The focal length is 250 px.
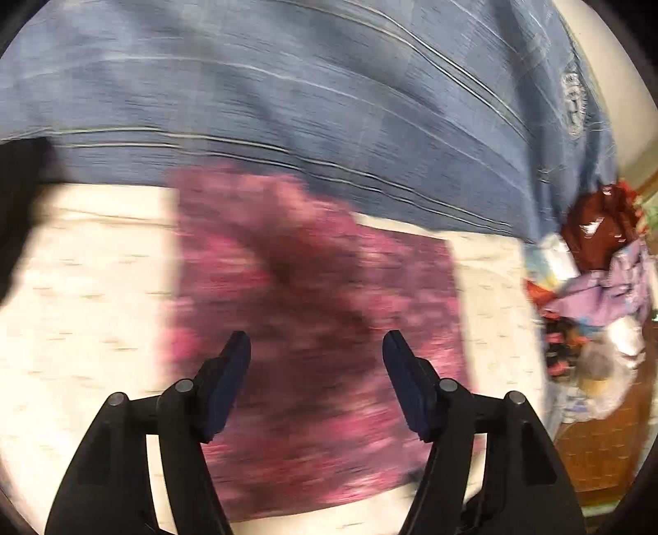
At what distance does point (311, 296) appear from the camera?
20.2cm

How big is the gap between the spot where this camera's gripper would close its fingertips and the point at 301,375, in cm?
6.2

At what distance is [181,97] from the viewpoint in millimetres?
139

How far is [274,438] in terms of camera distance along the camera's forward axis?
15.1cm

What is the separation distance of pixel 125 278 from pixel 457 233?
0.36 meters

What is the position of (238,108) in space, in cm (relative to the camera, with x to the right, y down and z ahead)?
(-6.1, -12.3, 15.8)

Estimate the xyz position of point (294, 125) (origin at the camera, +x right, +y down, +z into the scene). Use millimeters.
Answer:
(-19, -114, 177)

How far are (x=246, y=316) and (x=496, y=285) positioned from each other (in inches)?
12.97

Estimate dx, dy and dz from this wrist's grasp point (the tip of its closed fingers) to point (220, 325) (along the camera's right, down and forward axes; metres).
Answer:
(-0.071, 0.006, 0.041)

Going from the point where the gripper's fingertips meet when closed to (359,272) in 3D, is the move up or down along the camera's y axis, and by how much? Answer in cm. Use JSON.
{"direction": "up", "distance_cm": 3.3}

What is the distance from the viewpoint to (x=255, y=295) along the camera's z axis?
18.7cm

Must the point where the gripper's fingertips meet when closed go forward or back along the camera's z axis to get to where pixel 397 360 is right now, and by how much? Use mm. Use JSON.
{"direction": "back", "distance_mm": 33}

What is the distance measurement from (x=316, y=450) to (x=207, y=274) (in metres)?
0.16

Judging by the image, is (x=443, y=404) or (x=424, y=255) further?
(x=424, y=255)

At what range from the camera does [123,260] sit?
181 millimetres

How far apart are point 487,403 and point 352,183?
0.20 metres

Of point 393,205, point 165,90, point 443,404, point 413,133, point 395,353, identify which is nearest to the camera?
point 443,404

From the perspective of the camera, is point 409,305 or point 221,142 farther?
point 409,305

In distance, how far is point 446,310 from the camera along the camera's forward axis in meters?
0.24

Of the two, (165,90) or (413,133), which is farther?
(413,133)

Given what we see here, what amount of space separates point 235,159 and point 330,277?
12.8 centimetres

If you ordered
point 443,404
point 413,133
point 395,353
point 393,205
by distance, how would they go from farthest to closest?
1. point 393,205
2. point 413,133
3. point 395,353
4. point 443,404

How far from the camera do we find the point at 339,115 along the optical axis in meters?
0.17

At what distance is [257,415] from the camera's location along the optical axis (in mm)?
154

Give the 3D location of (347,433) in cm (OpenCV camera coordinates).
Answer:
(2.2, 12.5, 16.5)

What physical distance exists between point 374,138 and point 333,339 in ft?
0.56

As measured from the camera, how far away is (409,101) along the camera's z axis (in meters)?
0.17
